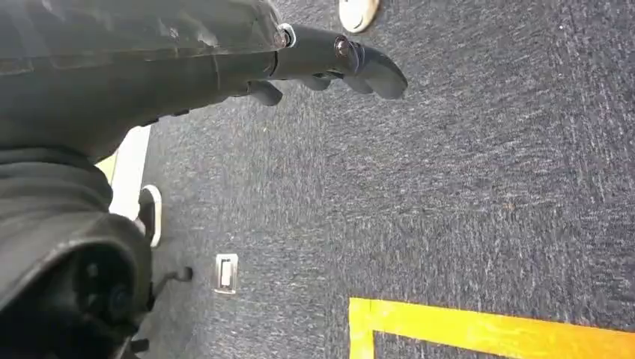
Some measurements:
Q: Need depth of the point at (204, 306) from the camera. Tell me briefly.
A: The depth is 1063 millimetres.
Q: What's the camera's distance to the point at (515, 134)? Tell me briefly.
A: I'd say 528 millimetres.
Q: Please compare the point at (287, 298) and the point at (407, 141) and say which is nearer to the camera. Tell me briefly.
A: That's the point at (407, 141).
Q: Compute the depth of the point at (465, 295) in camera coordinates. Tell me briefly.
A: That's 531 millimetres.
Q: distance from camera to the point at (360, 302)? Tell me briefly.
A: About 668 millimetres.
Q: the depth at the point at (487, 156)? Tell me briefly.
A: 548 millimetres or so.
